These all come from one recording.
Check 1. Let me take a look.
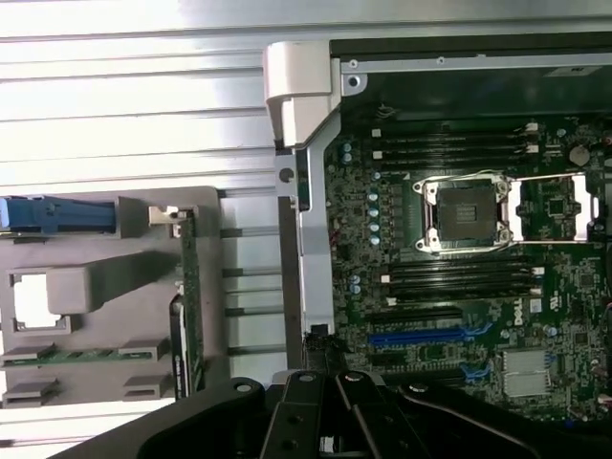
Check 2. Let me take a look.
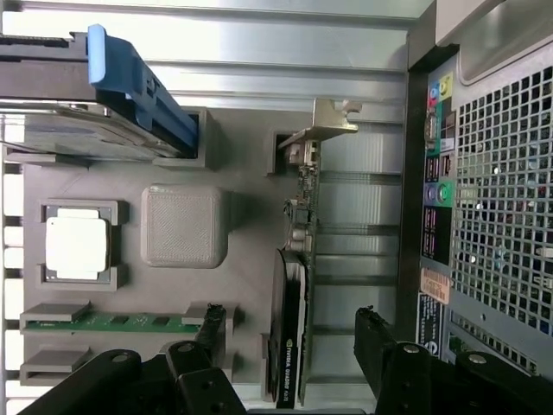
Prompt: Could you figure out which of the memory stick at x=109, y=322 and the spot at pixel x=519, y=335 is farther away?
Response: The memory stick at x=109, y=322.

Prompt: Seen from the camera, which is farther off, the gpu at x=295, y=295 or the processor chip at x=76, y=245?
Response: The processor chip.

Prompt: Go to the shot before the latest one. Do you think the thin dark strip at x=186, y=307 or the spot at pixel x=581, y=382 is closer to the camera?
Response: The thin dark strip at x=186, y=307.

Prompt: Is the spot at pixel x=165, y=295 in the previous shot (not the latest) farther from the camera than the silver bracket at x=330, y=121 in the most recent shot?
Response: Yes.

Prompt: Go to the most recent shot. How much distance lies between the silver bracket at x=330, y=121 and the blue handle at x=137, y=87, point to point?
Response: 2.8in.

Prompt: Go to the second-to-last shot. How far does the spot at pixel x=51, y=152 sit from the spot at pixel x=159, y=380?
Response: 9.8in.

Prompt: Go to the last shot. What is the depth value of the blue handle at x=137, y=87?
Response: 4.3in.

